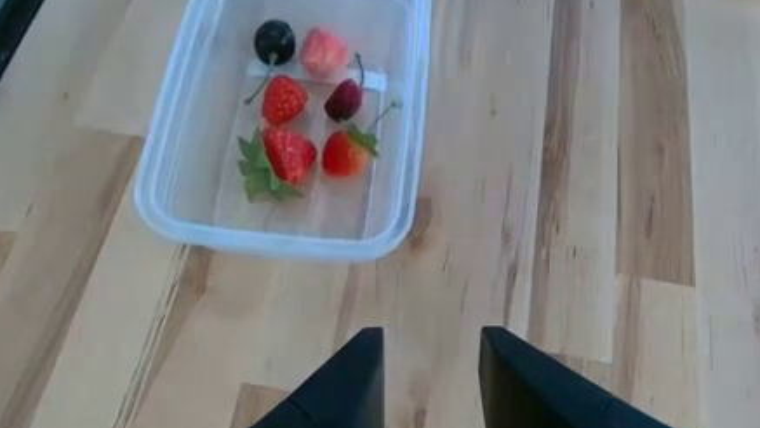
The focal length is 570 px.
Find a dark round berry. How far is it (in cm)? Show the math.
Pixel: (273, 42)
Opposite edges: (274, 20), (274, 63)
Apparent size = 63 - 20 = 43 px
Actual size ~ 2.5 cm
Depth = focal length * actual size / apparent size = 570 * 2.5 / 43 = 33.1 cm
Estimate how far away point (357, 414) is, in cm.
7.1
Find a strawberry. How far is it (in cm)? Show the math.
Pixel: (324, 58)
Opposite edges: (306, 36), (338, 68)
Apparent size = sqrt((338 - 306)**2 + (68 - 36)**2) = 45 px
Actual size ~ 2.7 cm
Depth = focal length * actual size / apparent size = 570 * 2.7 / 45 = 34.2 cm
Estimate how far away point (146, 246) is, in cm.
28.8
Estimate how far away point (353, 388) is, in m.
0.08
